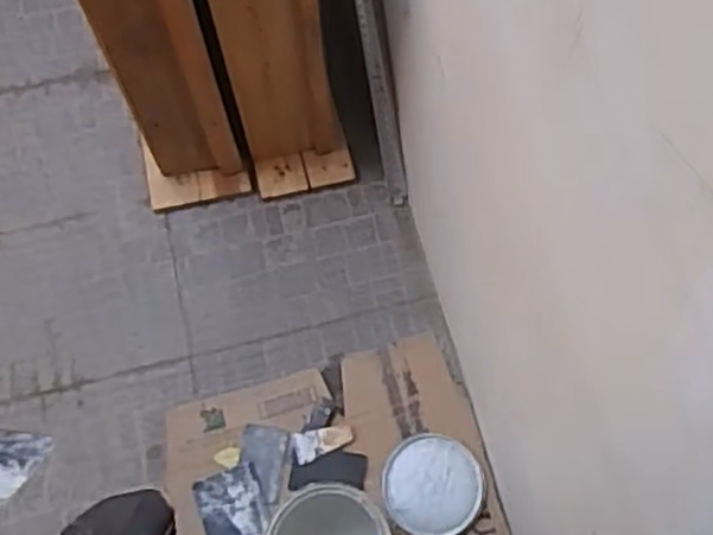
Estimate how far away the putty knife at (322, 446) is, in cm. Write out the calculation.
Edges: (292, 450), (353, 436)
Actual size across the line of sight: about 10.3 cm
Apparent size = sqrt((353 - 292)^2 + (450 - 436)^2) = 63 px
Focal length: about 820 px
Depth = focal length * actual size / apparent size = 820 * 10.3 / 63 = 134.1 cm
